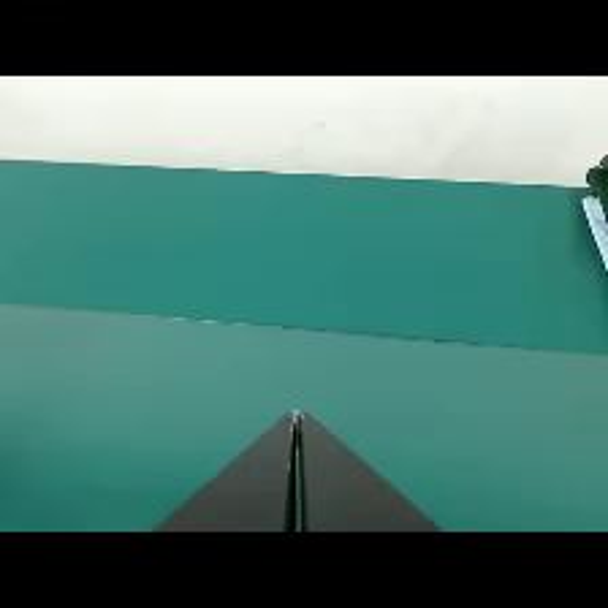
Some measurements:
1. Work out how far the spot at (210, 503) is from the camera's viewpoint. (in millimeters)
Around 113 mm.
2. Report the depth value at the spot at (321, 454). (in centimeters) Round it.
Looks like 13 cm.
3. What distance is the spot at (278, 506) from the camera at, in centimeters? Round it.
Approximately 12 cm.
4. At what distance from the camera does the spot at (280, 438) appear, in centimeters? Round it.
Estimated at 15 cm.
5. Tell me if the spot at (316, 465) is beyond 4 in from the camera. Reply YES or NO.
YES
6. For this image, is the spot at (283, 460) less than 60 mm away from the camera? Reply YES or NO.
NO
